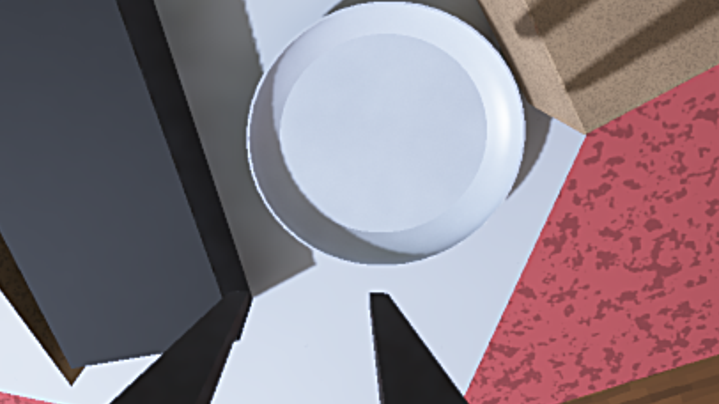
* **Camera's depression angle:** 66°
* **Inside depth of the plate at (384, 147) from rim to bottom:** 1.3 cm
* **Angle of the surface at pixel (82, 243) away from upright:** 90°
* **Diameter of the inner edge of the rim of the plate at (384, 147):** 14.6 cm
